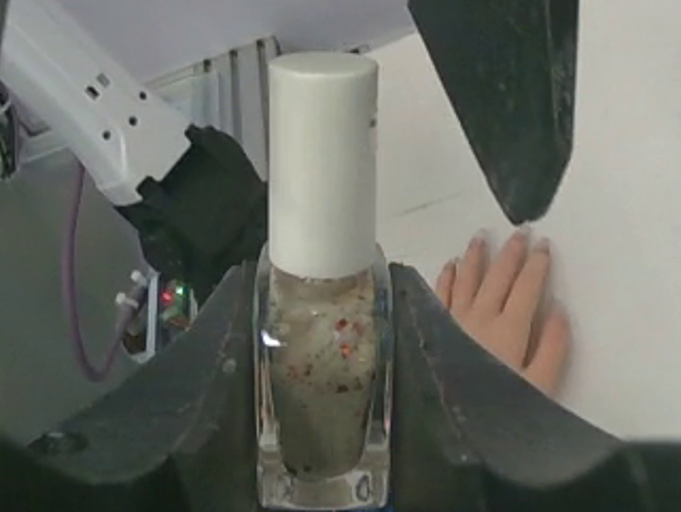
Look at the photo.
closest to lens, the point at (5, 247) or the point at (158, 256): the point at (158, 256)
closest to lens, the point at (24, 134) or the point at (334, 62): the point at (334, 62)
closest to lens, the point at (304, 13) or the point at (429, 239): the point at (429, 239)
the point at (404, 217) range from camera: 25.0 inches
